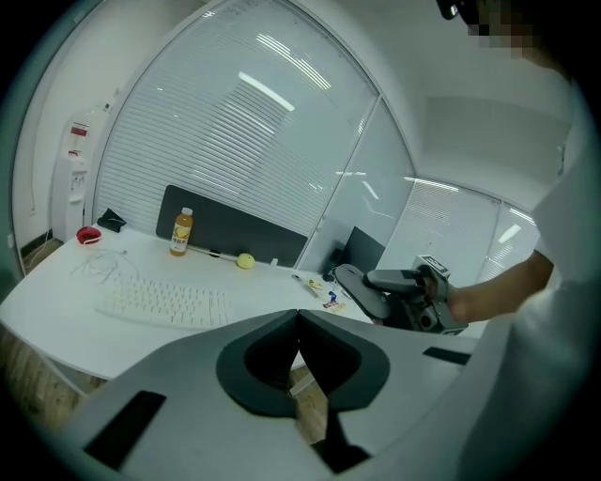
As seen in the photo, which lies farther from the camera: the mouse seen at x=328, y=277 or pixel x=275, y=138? mouse seen at x=328, y=277
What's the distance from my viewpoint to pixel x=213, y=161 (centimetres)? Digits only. 47.7
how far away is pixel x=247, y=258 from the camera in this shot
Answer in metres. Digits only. 0.621
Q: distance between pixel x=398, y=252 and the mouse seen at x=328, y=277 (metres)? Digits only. 1.066
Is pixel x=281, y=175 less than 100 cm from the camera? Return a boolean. True
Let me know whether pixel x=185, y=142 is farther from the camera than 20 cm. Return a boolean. True
